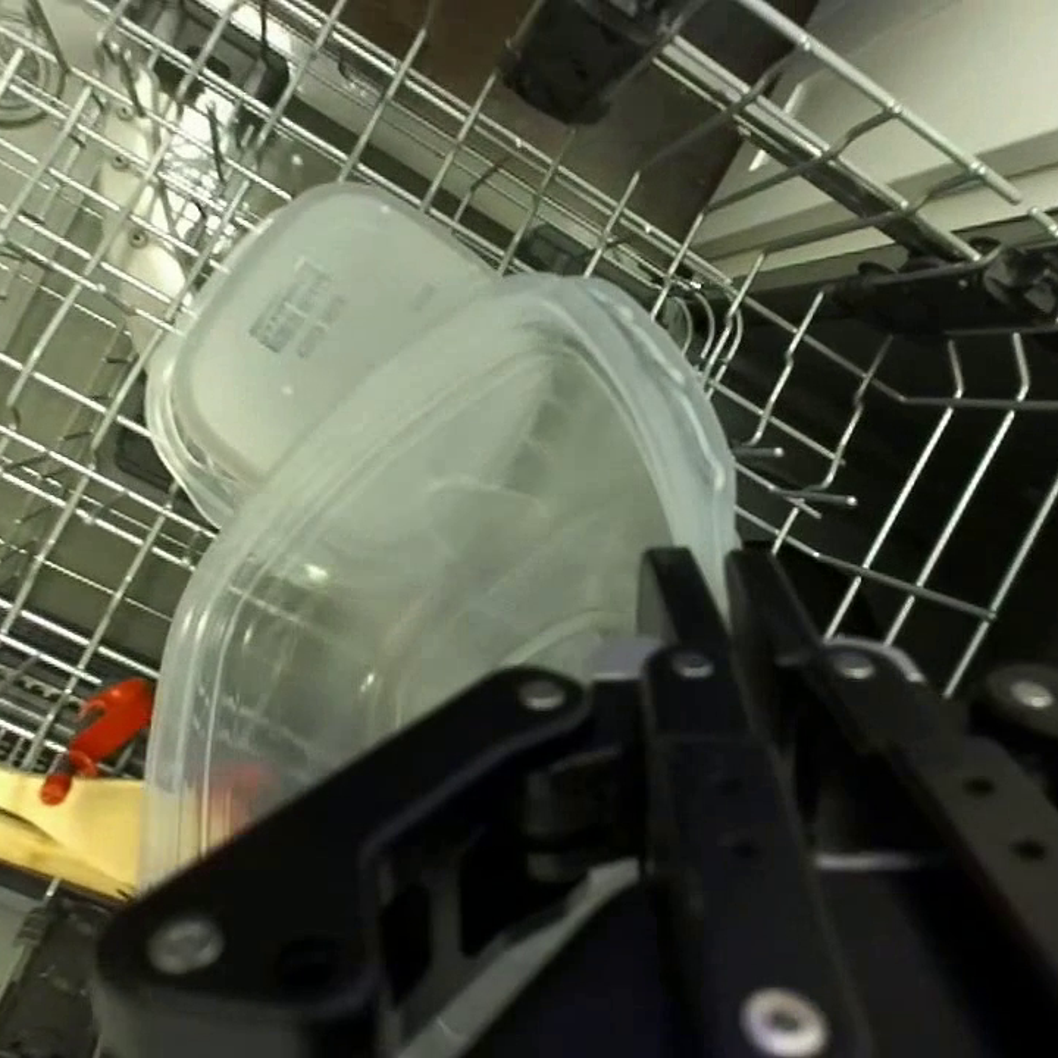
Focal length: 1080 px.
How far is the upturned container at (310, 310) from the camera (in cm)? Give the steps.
Real size ≈ 15.0 cm
Edge pixels: (160, 447), (422, 211)
Size in pixels = √((422 − 160)² + (447 − 211)²) = 353 px
Distance = focal length × real size / size in pixels = 1080 × 15.0 / 353 = 45.9 cm
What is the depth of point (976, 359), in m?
0.557
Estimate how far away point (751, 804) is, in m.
0.095
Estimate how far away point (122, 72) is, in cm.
52.2
